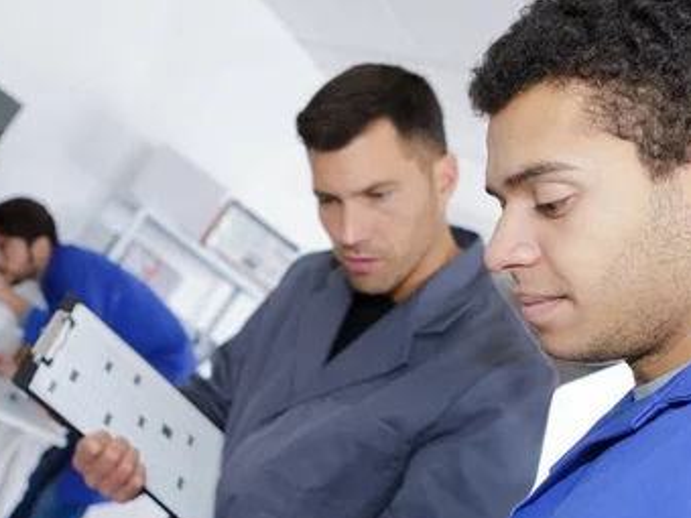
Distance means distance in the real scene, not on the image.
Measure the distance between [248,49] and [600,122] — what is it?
342cm

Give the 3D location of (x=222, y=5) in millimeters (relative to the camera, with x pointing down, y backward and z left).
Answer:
(-1131, -3696, 553)

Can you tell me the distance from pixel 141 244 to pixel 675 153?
2.92 meters

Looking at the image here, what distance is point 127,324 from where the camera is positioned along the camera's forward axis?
96.4 inches

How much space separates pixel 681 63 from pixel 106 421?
0.85 meters

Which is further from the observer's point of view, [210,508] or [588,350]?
[210,508]

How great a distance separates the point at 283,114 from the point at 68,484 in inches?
98.1

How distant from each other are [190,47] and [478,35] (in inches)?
50.7

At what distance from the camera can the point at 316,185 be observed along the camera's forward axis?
138cm

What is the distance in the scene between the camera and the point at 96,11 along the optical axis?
317 centimetres

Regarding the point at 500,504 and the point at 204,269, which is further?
the point at 204,269

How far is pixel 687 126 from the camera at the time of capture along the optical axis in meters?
0.67

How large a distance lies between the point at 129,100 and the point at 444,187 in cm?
230

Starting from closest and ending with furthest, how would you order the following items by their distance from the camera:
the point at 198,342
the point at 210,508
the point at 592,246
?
the point at 592,246
the point at 210,508
the point at 198,342

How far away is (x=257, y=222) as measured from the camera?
3912 millimetres

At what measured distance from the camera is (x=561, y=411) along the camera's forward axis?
3.07 meters

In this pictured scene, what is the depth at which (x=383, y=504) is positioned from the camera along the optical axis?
1.07m

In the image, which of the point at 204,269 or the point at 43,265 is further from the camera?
the point at 204,269

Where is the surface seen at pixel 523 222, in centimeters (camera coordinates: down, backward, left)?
(-3, -72, -15)

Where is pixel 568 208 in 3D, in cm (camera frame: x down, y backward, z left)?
(-4, -68, -18)

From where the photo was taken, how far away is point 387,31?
345 centimetres

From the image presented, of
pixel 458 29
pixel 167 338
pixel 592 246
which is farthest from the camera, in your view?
pixel 458 29

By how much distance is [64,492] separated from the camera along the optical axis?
2229 mm
